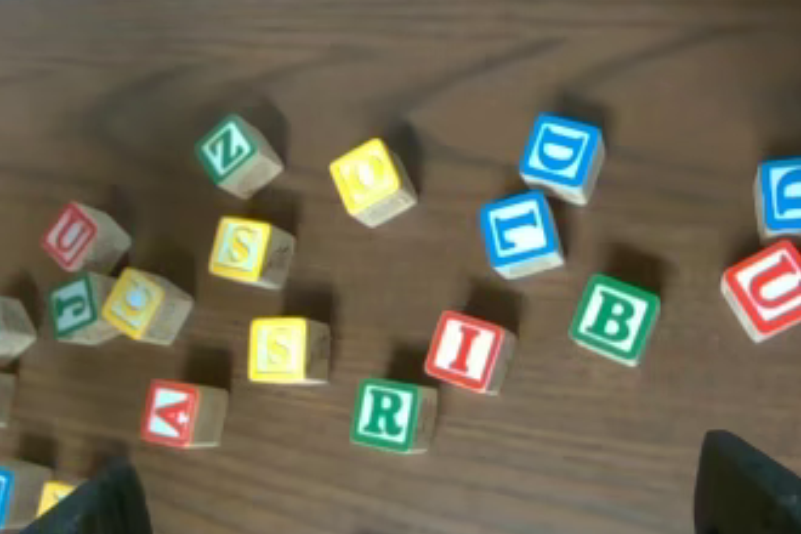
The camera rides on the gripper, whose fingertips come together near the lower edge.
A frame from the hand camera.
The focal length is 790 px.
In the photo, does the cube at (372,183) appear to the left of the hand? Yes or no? Yes.
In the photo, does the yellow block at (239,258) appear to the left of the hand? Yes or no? Yes.
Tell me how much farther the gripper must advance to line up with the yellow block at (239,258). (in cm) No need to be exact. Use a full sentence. The remaining forward travel before the fingers are even with the yellow block at (239,258) is 29cm.
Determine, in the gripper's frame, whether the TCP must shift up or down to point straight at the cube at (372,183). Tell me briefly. You'd move down.
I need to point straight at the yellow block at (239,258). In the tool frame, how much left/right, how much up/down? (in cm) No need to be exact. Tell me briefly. Shift 8cm left and 11cm down.
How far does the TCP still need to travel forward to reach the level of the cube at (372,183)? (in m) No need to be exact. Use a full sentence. Along the gripper's pointing direction, the cube at (372,183) lies ahead of the fingertips by 0.29m.
